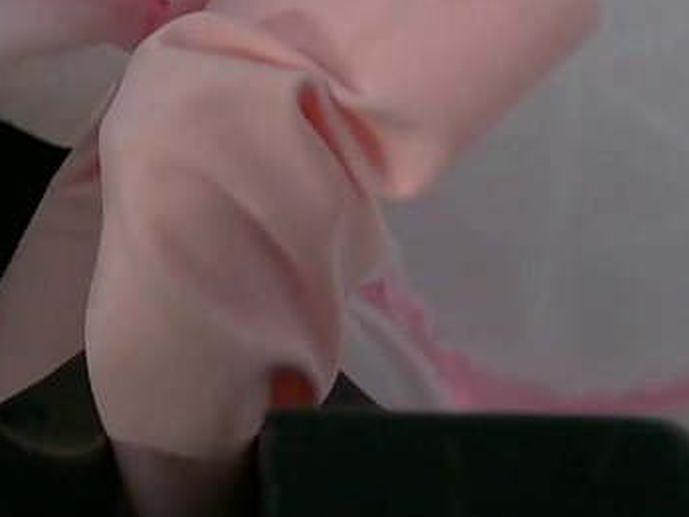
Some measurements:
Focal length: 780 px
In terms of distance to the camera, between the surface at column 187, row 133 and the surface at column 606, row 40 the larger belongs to the surface at column 606, row 40.
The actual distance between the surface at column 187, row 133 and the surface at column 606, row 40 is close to 18 cm.
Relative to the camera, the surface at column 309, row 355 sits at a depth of 9 cm.
